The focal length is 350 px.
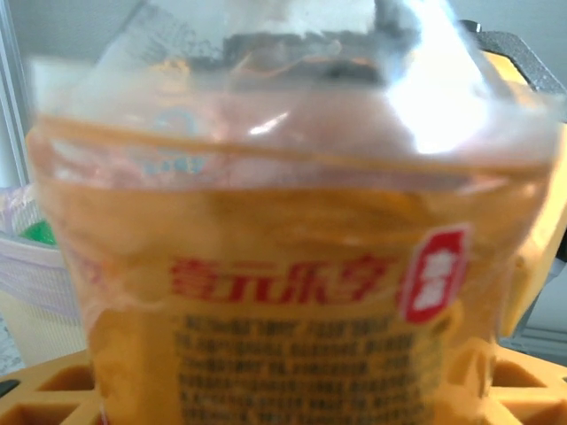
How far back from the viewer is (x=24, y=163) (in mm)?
737

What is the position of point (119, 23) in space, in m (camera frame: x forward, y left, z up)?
(0.653, 0.304, 0.359)

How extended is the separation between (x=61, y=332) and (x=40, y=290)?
5.8 centimetres

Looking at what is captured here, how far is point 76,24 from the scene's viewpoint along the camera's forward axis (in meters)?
0.660

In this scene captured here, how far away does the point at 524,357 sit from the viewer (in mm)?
70

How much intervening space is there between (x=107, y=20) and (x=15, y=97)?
239 millimetres

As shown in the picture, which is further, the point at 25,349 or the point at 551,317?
the point at 551,317

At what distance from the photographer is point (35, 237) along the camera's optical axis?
46.8 centimetres

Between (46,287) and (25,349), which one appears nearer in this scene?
(46,287)

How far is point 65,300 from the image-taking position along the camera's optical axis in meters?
0.367

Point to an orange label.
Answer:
[292, 292]

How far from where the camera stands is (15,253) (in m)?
0.350

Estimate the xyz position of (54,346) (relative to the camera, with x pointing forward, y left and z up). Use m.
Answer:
(0.410, 0.267, -0.159)

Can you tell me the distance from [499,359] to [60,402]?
0.271ft

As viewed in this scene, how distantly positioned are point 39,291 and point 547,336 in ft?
2.924

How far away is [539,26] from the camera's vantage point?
1.874 ft

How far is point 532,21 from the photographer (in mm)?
568
